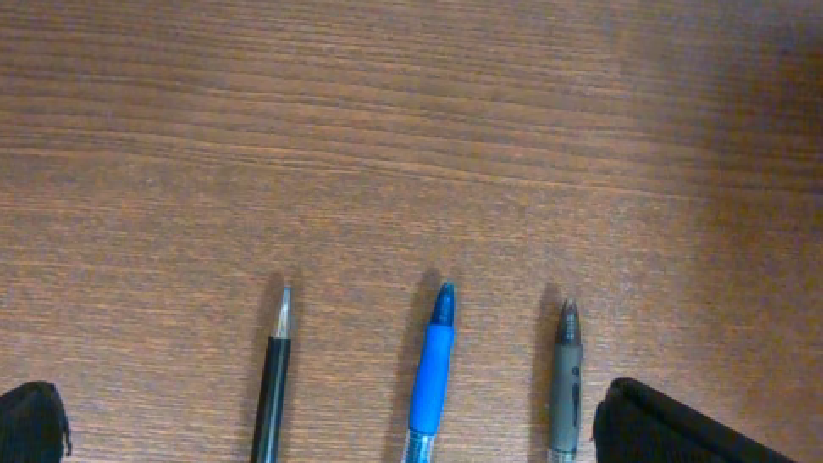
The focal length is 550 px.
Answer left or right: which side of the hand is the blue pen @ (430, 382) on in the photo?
Right
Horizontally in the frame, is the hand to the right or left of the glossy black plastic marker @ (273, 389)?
Right
